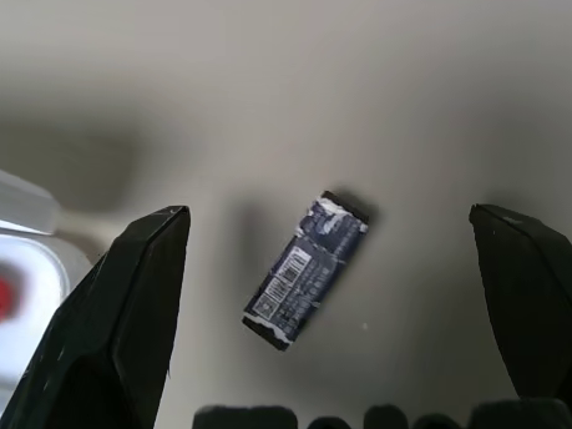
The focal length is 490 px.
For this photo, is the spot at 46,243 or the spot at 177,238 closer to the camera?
The spot at 177,238.
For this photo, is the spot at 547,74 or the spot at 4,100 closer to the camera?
The spot at 547,74.
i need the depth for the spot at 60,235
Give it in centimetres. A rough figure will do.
15 cm.
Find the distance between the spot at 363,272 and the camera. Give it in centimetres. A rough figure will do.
14 cm.
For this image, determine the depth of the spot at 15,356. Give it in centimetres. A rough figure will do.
15 cm.
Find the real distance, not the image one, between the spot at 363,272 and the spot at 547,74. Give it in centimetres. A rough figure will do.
8 cm.
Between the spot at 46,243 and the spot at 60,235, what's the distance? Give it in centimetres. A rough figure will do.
1 cm.
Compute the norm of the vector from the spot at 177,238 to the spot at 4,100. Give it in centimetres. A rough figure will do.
9 cm.
